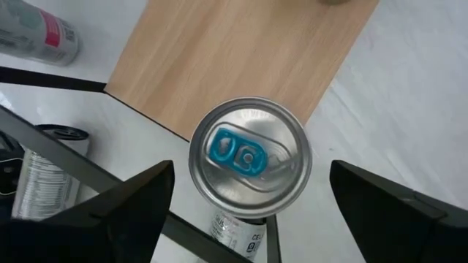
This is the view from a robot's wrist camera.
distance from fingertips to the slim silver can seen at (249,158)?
0.4 in
